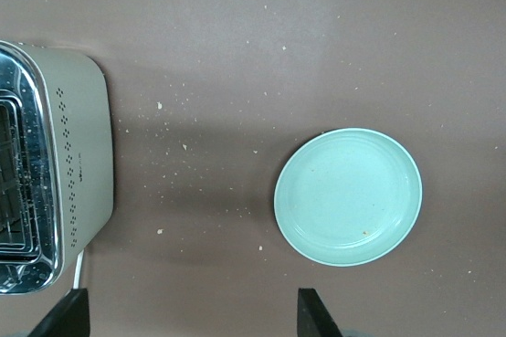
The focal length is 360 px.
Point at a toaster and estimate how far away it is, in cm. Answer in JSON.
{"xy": [26, 105], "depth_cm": 30.4}
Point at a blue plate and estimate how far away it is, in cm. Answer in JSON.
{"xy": [348, 192], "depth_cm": 49.6}
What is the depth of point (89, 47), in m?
0.468
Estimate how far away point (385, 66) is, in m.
0.460
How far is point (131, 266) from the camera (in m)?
0.544
